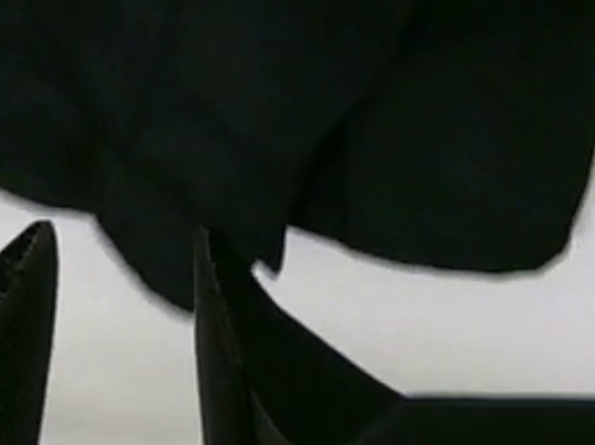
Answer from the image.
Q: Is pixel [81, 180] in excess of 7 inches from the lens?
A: Yes.
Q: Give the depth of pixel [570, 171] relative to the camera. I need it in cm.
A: Roughly 26.0 centimeters.
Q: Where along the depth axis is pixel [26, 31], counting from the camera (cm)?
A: Roughly 24.6 centimeters.
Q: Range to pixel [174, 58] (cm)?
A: Roughly 23.0 centimeters.
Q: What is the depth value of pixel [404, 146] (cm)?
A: Roughly 25.8 centimeters.
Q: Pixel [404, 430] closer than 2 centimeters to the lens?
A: No.
